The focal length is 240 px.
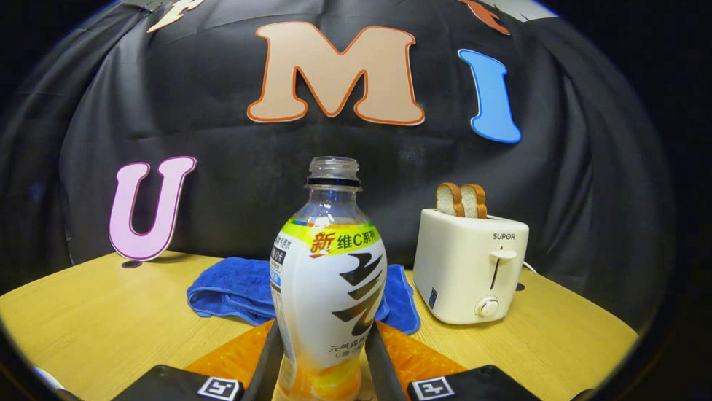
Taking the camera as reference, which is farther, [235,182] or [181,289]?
[235,182]

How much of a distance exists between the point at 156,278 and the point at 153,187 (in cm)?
27.0

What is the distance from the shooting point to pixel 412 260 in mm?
466

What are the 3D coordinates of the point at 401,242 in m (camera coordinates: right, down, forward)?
(0.094, 0.096, 0.462)

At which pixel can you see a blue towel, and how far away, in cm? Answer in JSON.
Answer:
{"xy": [227, 291], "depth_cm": 23.4}

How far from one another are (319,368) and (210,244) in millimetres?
484

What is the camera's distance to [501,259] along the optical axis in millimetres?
225

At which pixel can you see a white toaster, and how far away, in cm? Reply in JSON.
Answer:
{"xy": [468, 265], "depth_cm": 23.5}

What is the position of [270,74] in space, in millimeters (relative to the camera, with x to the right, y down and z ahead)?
(-169, -315, 405)

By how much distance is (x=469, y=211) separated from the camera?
0.327 metres

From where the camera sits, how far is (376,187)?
449 millimetres

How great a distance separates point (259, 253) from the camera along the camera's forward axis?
1.504ft

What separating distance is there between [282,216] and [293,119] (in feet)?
0.727

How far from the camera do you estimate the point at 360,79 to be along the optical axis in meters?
0.416

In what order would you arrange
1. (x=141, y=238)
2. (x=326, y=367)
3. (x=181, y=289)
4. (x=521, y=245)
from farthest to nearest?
(x=141, y=238), (x=181, y=289), (x=521, y=245), (x=326, y=367)

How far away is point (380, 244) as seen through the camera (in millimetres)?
102

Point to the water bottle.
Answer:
(329, 283)

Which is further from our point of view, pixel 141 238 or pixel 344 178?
pixel 141 238

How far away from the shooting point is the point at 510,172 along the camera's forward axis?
0.443m

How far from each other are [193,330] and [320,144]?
40.5 centimetres

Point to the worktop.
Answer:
(100, 327)
